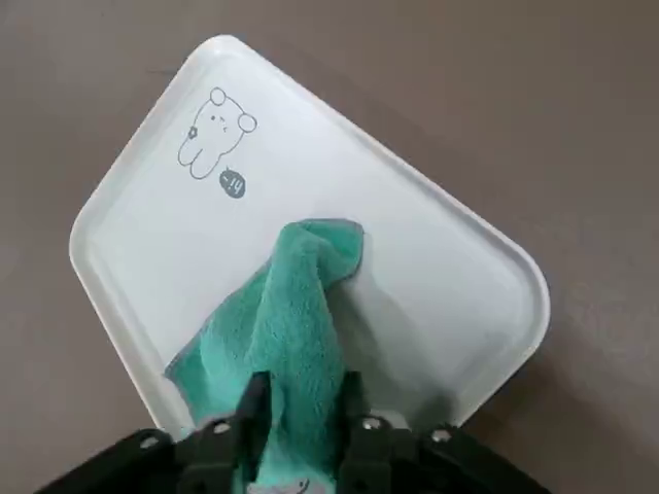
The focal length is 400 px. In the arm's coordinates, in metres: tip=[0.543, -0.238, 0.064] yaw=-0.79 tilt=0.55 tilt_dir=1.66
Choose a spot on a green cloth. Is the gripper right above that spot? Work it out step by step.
Green cloth: pixel (271, 326)
Going straight down, the gripper lands at: (308, 388)
Gap right in the image ≈ -0.013 m
Gap up in the image ≈ 0.024 m
Image right, in the arm's axes = (cos(yaw), sin(yaw)) = (cos(-0.79), sin(-0.79)) = (0.704, -0.710)
Image up, in the arm's axes = (-sin(yaw), cos(yaw)) = (0.710, 0.704)
Move = gap right × image right + gap up × image up = -0.013 × (0.704, -0.710) + 0.024 × (0.710, 0.704) = (0.008, 0.026) m
New position = tip + move = (0.543, -0.238) + (0.008, 0.026) = (0.551, -0.212) m
Length of the move = √(0.008² + 0.026²) = 0.027 m
Lined up (within 0.02 m)? 0.027 ≥ 0.02, so no
